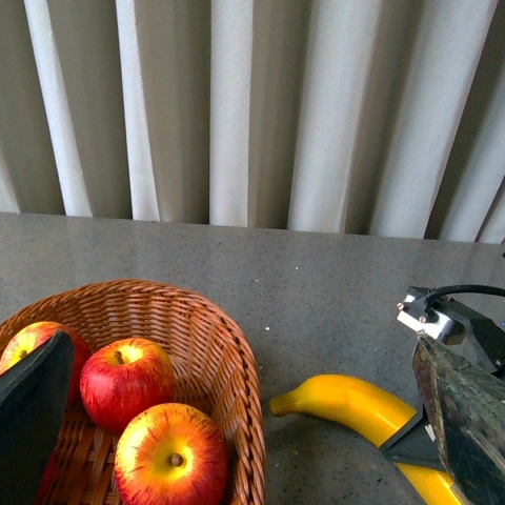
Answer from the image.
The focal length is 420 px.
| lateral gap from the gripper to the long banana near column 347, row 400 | Right by 12 cm |
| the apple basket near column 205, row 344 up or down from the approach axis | Down |
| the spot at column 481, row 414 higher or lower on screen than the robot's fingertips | Lower |
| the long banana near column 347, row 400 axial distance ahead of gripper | 17 cm |
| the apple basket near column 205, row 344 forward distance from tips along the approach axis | 22 cm |
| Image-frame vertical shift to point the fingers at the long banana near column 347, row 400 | Down |
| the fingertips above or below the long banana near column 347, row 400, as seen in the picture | Above |
